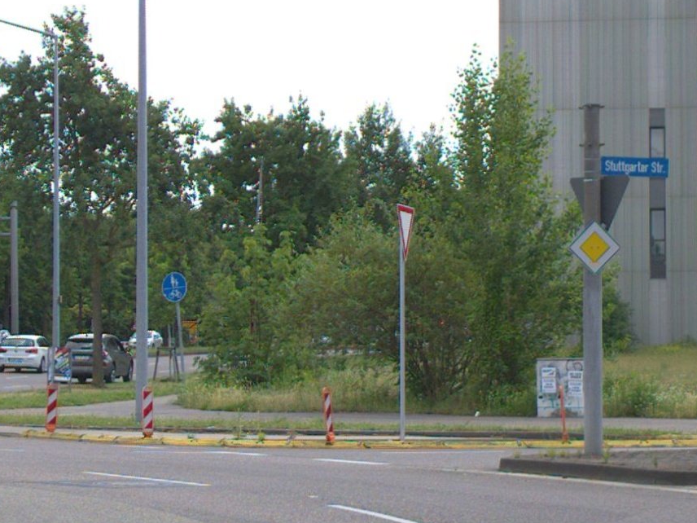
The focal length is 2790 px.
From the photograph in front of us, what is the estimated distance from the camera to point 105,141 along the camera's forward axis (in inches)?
3080

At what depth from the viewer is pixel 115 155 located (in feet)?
254

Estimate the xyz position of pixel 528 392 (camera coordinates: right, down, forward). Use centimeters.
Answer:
(316, 229, 4935)

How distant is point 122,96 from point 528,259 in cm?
2984

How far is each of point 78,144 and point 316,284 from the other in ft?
72.6

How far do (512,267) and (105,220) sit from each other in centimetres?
3131

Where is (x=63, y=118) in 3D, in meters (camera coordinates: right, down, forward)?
(-7.99, -3.98, 78.03)

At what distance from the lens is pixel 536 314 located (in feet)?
162

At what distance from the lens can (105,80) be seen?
256 feet

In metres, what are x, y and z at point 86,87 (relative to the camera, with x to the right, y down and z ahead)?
(-7.26, -4.79, 77.38)

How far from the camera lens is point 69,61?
77.8 meters

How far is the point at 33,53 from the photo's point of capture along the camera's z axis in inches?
3027

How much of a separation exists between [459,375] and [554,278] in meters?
3.40

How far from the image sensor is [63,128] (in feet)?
255

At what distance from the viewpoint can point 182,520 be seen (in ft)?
63.7

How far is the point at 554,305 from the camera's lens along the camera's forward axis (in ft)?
162

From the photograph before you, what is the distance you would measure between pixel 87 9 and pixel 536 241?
32.0 meters
